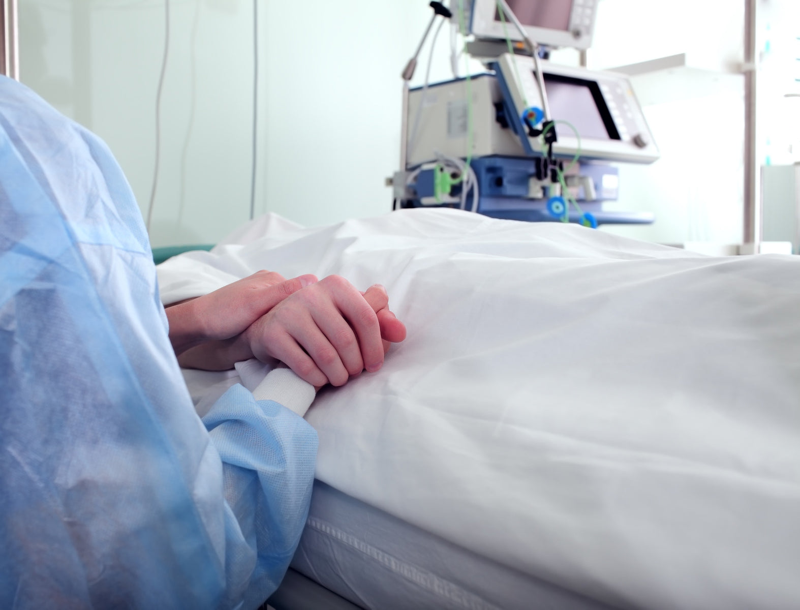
Could you estimate how far the blue machine housing is from the camera? [m] Round it.
=> 1.9
Which sits closer to the camera, the white shelf or the white machine panel @ (583, 110), in this frame?
=> white machine panel
Before I go further, how long is the white machine panel @ (583, 110)? [m] Round it.
=> 0.4
